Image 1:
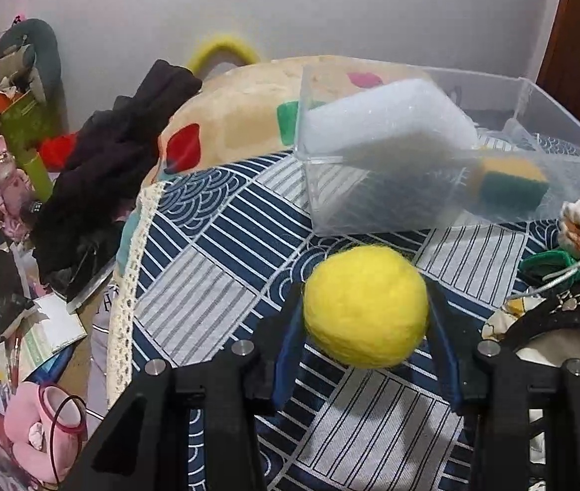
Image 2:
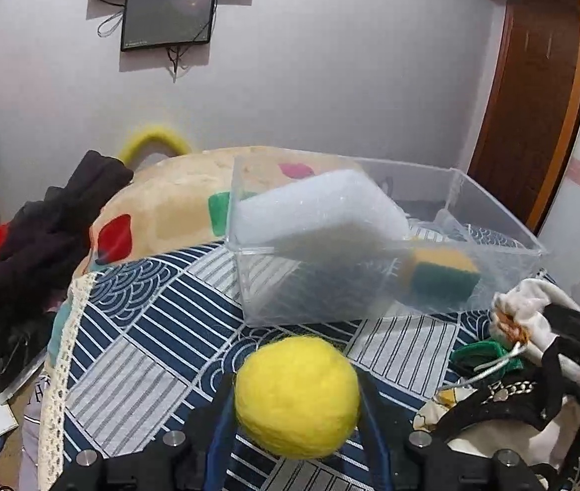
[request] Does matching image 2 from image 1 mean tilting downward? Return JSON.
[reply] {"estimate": "no"}
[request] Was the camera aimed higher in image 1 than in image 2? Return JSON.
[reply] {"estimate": "no"}
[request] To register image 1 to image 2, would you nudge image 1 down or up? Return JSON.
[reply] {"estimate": "down"}
